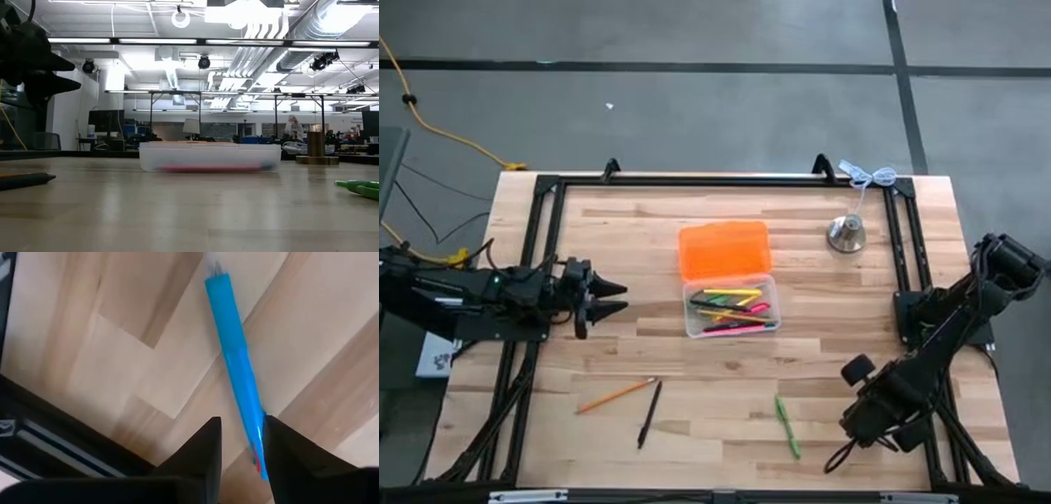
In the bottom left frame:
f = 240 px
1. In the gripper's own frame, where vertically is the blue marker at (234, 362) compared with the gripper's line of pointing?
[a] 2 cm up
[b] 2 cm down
a
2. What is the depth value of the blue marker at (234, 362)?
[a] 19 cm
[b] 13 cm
b
